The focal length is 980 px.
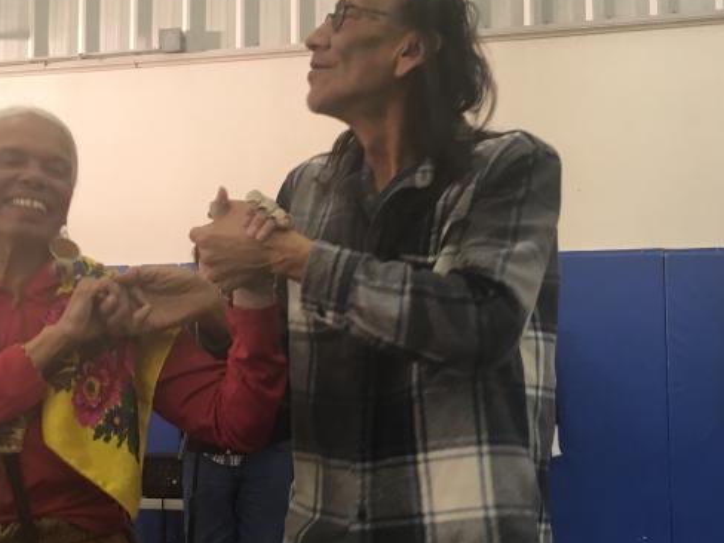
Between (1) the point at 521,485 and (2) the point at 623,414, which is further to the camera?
(2) the point at 623,414

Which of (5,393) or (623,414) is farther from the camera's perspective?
(623,414)

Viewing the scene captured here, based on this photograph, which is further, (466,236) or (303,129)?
(303,129)

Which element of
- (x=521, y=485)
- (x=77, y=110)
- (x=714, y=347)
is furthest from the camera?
(x=77, y=110)

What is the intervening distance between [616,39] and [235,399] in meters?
3.93

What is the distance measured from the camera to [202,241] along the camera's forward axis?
1057mm

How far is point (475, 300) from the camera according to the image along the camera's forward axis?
941mm

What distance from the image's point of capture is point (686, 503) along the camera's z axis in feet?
14.0

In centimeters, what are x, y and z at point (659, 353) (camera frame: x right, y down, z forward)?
(131, 37, 436)

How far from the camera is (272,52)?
493cm

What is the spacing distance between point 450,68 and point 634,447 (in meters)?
3.47

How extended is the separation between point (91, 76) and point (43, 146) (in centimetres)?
409

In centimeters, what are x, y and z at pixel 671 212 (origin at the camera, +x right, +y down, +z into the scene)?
(141, -27, 453)

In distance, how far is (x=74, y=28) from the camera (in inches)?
205

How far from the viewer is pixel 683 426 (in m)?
4.31

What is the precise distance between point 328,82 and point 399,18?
0.11 meters

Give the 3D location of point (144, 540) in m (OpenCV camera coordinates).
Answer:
(-1.03, 1.27, 4.56)

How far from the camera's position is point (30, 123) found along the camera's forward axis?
1254 mm

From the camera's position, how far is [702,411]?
431cm

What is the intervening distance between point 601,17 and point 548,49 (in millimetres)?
288

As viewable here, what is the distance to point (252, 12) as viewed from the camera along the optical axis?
16.5ft

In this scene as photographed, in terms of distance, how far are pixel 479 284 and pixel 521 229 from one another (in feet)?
0.32

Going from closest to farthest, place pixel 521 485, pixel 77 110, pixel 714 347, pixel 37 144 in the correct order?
pixel 521 485 < pixel 37 144 < pixel 714 347 < pixel 77 110
